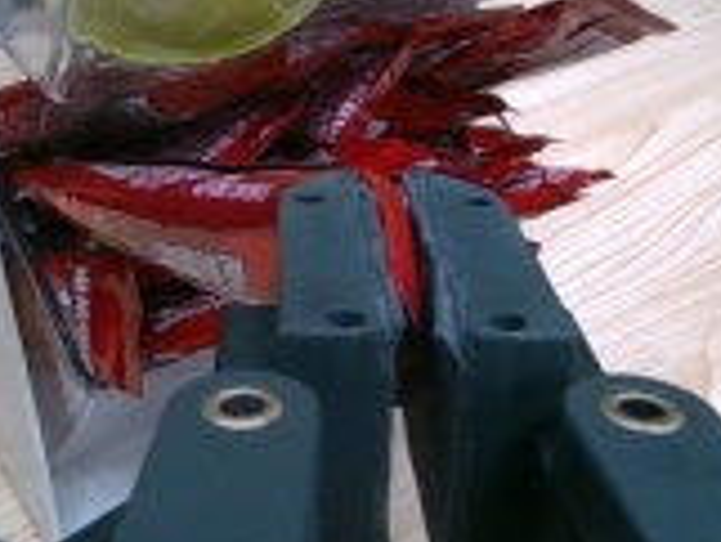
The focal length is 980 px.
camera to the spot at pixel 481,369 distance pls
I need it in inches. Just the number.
3.1
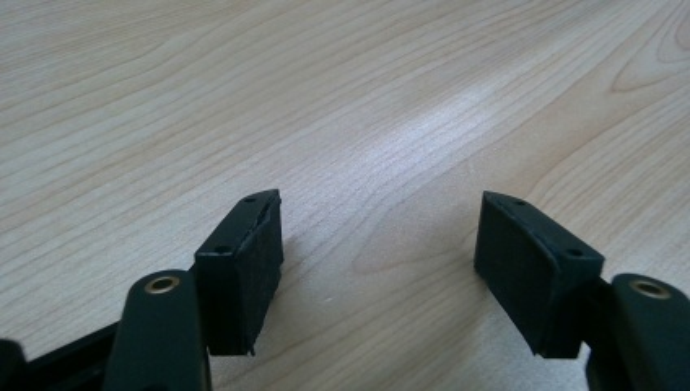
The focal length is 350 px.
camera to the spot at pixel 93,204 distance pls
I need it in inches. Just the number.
4.6
